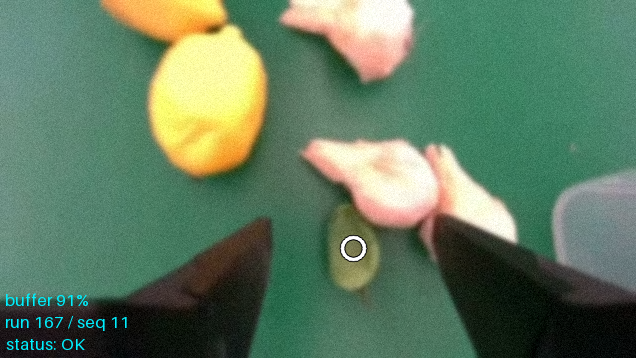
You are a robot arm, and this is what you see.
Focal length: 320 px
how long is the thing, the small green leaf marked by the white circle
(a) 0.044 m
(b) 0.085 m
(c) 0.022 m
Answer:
(a) 0.044 m
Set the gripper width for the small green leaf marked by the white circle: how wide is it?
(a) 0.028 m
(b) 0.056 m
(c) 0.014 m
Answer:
(a) 0.028 m
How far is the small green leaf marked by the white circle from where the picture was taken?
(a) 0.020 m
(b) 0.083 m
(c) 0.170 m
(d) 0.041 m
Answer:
(c) 0.170 m
